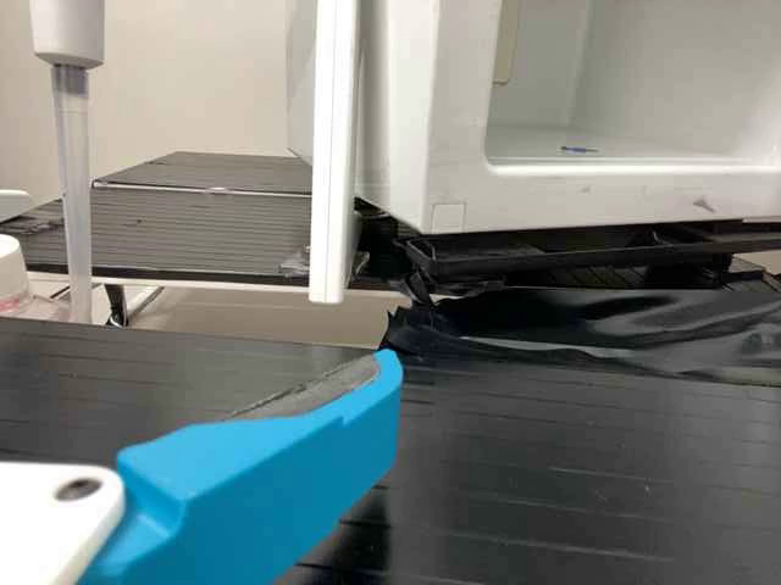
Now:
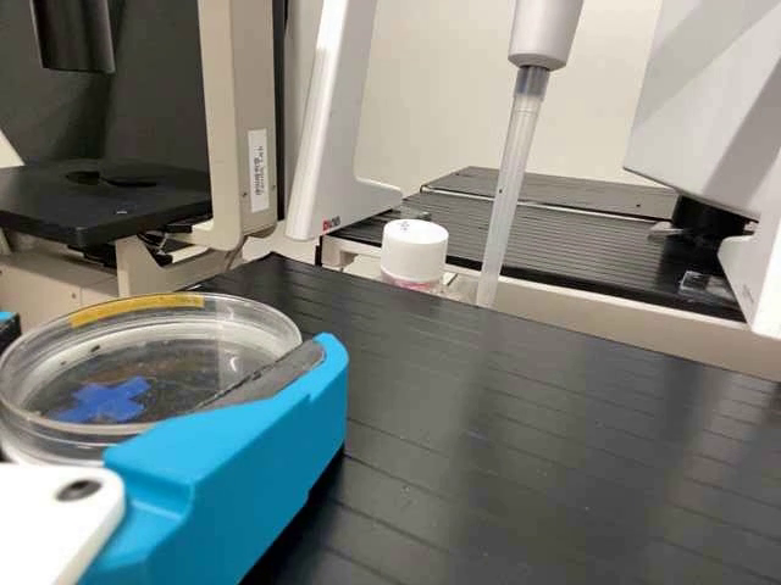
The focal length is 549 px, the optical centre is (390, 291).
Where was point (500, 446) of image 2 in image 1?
out of view
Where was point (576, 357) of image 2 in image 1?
[124, 360]
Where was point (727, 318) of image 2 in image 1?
hidden
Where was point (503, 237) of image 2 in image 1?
[82, 242]
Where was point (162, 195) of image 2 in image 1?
out of view
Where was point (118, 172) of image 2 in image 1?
out of view
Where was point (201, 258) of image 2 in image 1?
out of view
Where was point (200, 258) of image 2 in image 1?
out of view
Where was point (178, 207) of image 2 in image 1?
out of view
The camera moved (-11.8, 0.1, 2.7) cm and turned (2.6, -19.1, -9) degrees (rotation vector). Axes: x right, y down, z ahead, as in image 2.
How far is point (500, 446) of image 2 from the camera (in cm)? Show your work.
In image 1: out of view, so can't triangulate
Depth ≈ 17.8 cm
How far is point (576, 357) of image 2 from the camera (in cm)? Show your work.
In image 1: (124, 360)
Lens distortion: small
Corrected for the turn = (124, 360) rotated by (-2.6, 19.1, 9) degrees = (315, 353)
Shift in x = 315 - 576 = -261 px
Pixels from centre = 315 - 390 = -75 px
Depth = (focal length * move right - pixels from centre * move ahead) / shift = (549 * (-11.8) - (-75) * 2.7) / (-261) = (-6478.2 - (-202.5)) / (-261) = -6275.7 / (-261) = 24.0 cm
